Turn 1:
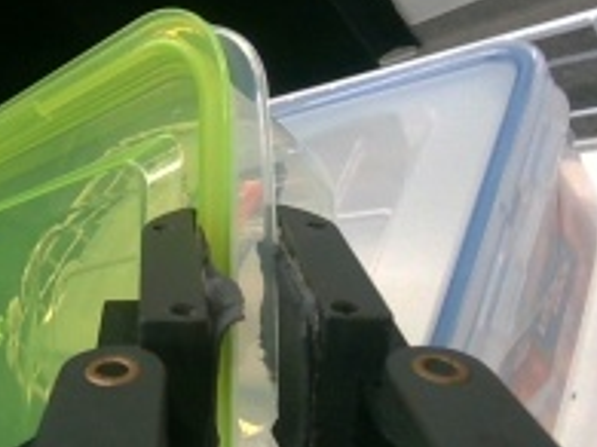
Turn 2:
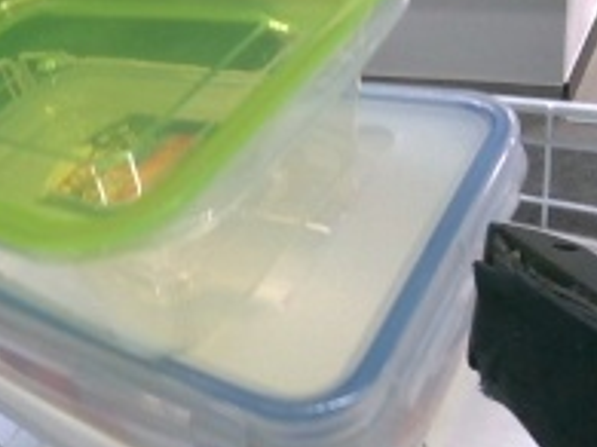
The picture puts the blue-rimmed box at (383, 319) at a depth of 5.9 in.
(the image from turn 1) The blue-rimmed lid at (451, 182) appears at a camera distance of 7.3 in.
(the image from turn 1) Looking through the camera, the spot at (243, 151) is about 4.5 in away.
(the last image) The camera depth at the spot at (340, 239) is 6.8 in.
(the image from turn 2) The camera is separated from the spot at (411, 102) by 8.3 in.
